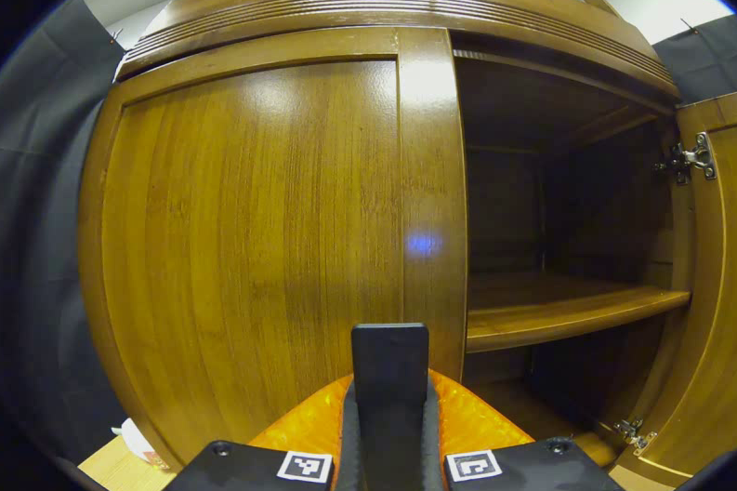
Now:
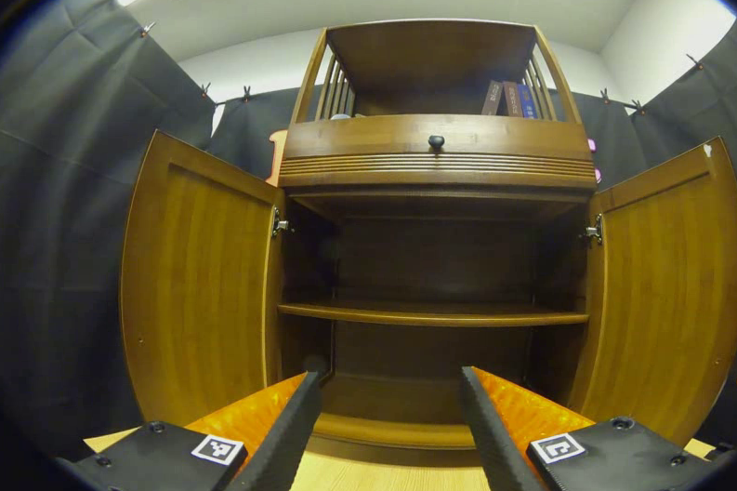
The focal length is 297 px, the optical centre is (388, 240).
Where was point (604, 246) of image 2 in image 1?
[717, 181]
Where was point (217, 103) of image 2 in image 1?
[127, 50]
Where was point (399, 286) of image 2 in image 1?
hidden
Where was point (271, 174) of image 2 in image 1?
hidden
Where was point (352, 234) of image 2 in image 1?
hidden
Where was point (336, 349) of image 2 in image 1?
hidden
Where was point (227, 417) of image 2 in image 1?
on the gripper
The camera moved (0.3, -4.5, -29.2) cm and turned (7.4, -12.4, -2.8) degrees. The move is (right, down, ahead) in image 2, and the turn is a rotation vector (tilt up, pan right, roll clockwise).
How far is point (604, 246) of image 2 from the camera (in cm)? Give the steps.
Same point in image 1: (717, 181)
Lens distortion: too large to triangulate
Depth: about 36.6 cm
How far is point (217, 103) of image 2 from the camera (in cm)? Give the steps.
Same point in image 1: (127, 50)
Lens distortion: too large to triangulate
Depth: about 116.6 cm
